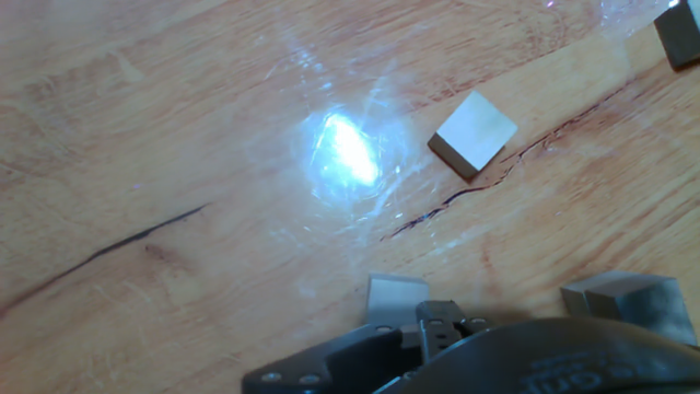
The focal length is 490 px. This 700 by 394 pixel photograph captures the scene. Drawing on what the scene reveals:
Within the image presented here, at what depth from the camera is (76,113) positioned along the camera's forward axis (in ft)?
0.924

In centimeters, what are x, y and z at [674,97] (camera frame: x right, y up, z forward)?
(17.8, 5.7, 27.9)

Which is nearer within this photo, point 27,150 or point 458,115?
point 458,115

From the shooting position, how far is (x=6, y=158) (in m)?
0.280

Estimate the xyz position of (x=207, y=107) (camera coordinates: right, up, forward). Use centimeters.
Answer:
(-8.5, 5.2, 28.2)

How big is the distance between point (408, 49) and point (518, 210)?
110mm

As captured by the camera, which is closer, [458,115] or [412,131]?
[458,115]

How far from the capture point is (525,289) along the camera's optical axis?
27.4cm

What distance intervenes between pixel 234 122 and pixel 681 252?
260mm

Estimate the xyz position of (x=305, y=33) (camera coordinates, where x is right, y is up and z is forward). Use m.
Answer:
(-0.029, 0.095, 0.283)

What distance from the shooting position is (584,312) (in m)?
0.250

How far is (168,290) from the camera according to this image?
0.903 feet

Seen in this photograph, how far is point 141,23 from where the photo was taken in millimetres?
285

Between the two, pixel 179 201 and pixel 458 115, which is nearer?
pixel 458 115

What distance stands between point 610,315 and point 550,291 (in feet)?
0.163

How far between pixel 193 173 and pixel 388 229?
0.115 m

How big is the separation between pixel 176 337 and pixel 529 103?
0.775ft

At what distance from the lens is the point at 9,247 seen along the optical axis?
0.277 metres

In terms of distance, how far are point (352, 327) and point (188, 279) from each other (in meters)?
0.095

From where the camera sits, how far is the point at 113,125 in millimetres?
281

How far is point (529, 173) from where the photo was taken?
0.277 meters
